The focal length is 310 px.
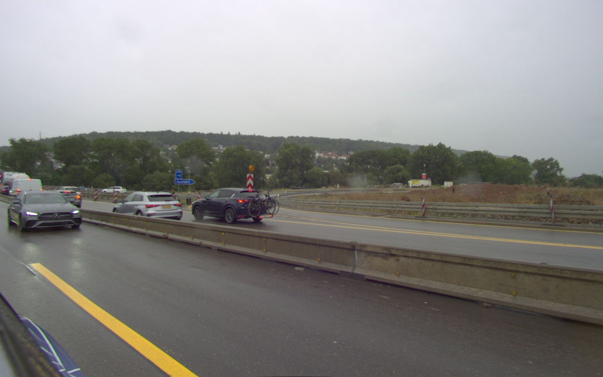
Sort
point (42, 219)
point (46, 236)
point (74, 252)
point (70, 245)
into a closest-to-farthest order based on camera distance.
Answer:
point (74, 252) < point (70, 245) < point (46, 236) < point (42, 219)

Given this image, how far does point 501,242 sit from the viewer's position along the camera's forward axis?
895 cm

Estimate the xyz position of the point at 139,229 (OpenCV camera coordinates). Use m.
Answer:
(-5.56, 1.44, 11.06)

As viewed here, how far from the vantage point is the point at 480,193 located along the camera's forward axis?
68.3 metres

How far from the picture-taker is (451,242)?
29.7 ft

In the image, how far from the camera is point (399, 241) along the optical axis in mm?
9285

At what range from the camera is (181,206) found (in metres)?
13.1

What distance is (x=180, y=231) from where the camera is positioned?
909cm

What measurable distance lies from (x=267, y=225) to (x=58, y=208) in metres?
8.50

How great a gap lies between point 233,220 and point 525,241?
10.8 metres

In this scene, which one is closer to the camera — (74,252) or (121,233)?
(74,252)

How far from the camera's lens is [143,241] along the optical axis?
396 inches

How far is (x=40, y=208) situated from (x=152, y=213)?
443cm

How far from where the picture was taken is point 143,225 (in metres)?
10.9

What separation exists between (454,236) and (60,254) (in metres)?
11.3

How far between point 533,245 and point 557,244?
2.82ft

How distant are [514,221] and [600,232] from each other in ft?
13.1

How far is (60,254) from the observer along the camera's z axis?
7.49 m

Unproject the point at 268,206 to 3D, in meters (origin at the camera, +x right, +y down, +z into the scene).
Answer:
(-1.21, 0.79, 13.45)

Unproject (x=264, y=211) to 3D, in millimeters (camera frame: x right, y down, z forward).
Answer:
(-1375, 1006, 13300)

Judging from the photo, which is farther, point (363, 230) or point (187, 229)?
point (363, 230)

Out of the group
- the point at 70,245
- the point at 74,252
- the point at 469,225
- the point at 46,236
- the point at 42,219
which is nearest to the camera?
the point at 74,252

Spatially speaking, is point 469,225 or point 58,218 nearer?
point 58,218
